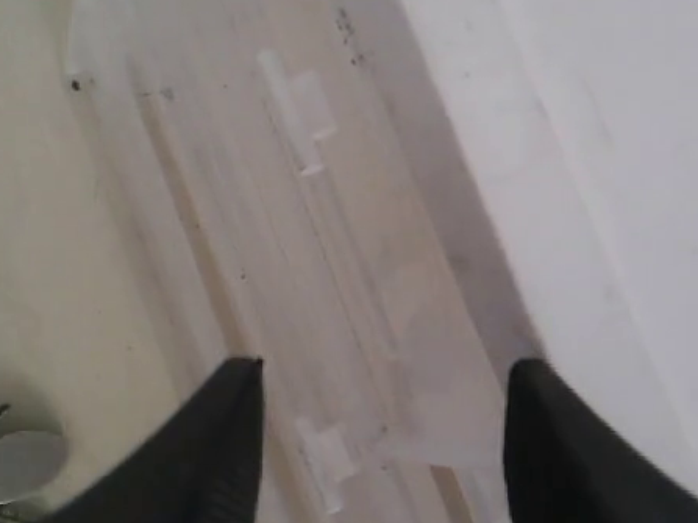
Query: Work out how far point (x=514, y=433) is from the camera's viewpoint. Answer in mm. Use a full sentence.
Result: Looking through the camera, point (x=514, y=433) is about 112 mm away.
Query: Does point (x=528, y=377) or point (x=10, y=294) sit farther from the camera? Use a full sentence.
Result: Depth comparison of point (x=528, y=377) and point (x=10, y=294): the farther is point (x=10, y=294).
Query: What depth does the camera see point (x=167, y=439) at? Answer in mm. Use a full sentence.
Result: From the viewpoint of this photo, point (x=167, y=439) is 92 mm away.
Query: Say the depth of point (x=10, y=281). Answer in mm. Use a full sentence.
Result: The estimated depth of point (x=10, y=281) from the camera is 313 mm.
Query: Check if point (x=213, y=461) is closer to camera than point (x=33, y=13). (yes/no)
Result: yes
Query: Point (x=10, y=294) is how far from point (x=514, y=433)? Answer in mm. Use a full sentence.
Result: The actual distance between point (x=514, y=433) and point (x=10, y=294) is close to 254 mm.
